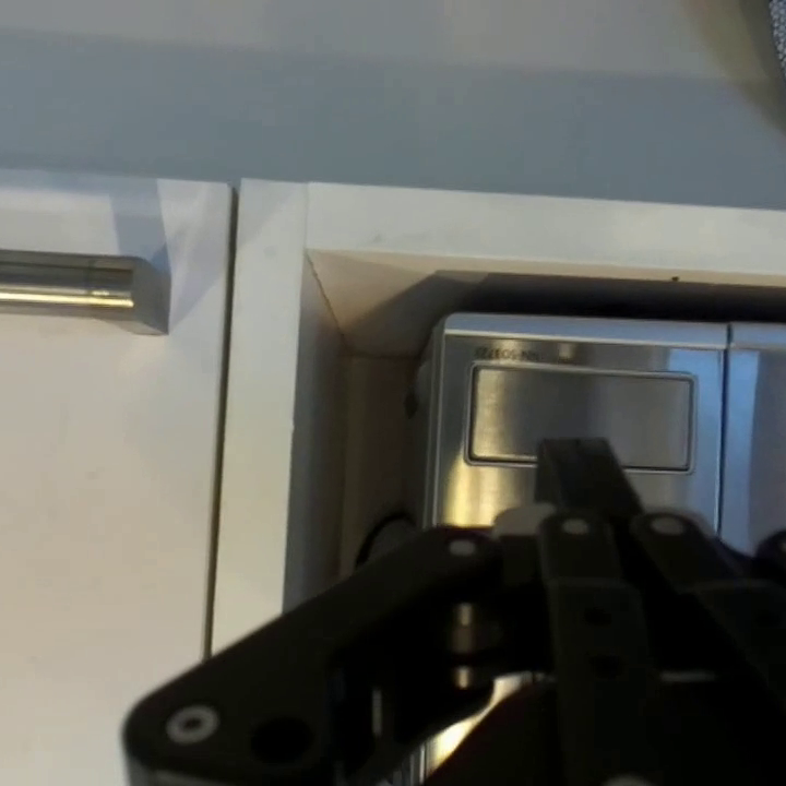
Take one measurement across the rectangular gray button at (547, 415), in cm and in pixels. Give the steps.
True span ≈ 6.6 cm
Opposite edges: (469, 412), (692, 423)
Span in the image = √((692 - 469)² + (423 - 412)²) = 223 px
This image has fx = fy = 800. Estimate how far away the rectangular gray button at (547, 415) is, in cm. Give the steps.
Distance = focal length × true span / span in the image = 800 × 6.6 / 223 = 23.7 cm
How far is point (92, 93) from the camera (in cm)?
62.0
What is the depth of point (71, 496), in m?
0.224
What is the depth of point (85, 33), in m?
0.615
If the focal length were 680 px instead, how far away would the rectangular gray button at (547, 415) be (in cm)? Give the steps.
Distance = focal length × true span / span in the image = 680 × 6.6 / 223 = 20.1 cm
